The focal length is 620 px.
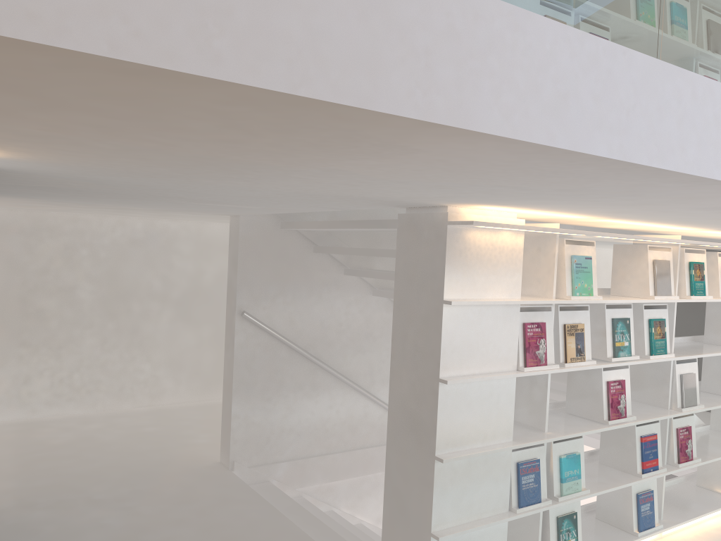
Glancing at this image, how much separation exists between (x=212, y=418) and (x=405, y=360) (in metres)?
3.49

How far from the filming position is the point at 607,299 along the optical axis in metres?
3.18

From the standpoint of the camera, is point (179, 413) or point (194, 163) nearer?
point (194, 163)

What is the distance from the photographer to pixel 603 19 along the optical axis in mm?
1363

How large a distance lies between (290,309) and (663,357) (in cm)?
253

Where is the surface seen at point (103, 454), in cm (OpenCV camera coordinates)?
(-193, 138, 469)

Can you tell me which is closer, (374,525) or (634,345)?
(634,345)

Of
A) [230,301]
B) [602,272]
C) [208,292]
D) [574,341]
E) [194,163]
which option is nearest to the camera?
[194,163]

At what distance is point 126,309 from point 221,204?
3.08 metres

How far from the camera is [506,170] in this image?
1.47m

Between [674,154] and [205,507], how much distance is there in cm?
342

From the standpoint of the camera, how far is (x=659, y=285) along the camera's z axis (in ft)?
11.3

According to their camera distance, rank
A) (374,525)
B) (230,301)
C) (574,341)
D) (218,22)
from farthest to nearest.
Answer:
(374,525) > (230,301) > (574,341) > (218,22)

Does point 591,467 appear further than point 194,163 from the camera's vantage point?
Yes

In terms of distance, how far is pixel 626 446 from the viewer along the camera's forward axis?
11.5ft

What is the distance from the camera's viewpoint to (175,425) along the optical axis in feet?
18.0

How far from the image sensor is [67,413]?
5.66m

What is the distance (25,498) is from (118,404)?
2094mm

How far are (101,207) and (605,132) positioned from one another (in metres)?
3.77

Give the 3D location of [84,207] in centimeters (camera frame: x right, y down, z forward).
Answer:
(-193, -44, 437)

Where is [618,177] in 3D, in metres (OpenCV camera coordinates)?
(0.62, -0.22, 1.49)

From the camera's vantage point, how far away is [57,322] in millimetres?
5576

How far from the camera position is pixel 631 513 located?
3.48 meters
